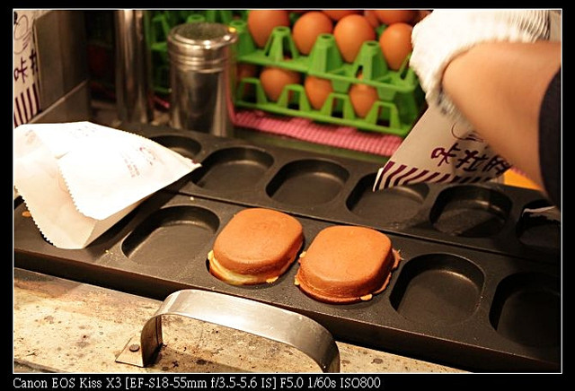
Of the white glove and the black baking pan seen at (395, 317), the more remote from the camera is the black baking pan.
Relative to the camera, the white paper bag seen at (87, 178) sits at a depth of 107.3 cm.
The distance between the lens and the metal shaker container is 126.5 cm.
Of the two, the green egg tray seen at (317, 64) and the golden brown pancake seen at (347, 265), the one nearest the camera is the golden brown pancake.
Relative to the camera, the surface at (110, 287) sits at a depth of 103.9 cm.
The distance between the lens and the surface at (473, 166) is 109.4 cm.
